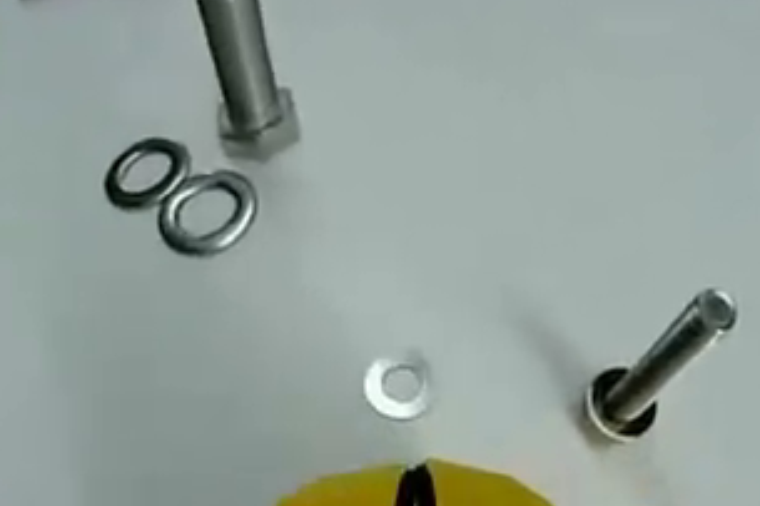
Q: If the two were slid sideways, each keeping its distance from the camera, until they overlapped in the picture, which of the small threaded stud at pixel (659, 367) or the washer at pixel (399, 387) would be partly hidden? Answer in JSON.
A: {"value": "the washer"}
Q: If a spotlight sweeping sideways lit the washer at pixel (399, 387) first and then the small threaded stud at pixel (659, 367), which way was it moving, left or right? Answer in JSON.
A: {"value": "right"}
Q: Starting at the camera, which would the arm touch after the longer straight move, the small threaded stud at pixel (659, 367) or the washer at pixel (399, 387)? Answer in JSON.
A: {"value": "the washer"}
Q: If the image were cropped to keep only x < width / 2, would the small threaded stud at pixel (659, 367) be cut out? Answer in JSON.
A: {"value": "yes"}
